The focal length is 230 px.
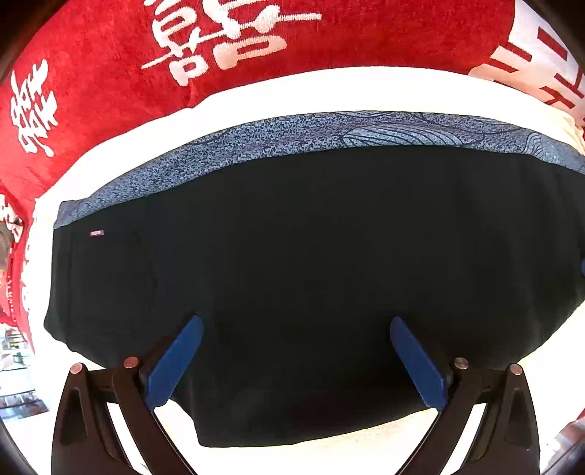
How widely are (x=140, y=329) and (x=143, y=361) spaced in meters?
0.11

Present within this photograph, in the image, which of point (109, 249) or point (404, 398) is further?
point (109, 249)

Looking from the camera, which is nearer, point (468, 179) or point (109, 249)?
point (468, 179)

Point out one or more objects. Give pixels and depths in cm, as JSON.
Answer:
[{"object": "flat black fabric pants", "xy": [293, 274], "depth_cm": 12.5}]

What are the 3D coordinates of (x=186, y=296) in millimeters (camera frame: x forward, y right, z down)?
(140, -74, 32)

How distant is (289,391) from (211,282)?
82 millimetres

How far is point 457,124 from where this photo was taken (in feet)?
0.37

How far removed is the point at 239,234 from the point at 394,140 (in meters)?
0.12

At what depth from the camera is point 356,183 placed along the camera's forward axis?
0.412 feet

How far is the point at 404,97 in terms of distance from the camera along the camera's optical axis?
0.14 meters

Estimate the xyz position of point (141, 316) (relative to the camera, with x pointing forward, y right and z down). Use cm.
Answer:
(14.8, -12.6, 5.5)

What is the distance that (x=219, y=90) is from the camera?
0.18 meters

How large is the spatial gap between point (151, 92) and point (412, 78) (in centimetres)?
27.9

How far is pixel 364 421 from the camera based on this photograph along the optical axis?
0.316 ft

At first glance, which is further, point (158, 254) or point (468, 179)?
point (158, 254)

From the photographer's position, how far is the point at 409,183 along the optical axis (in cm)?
11.9

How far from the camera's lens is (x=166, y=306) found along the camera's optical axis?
14.5 centimetres

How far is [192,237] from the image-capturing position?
14.6cm
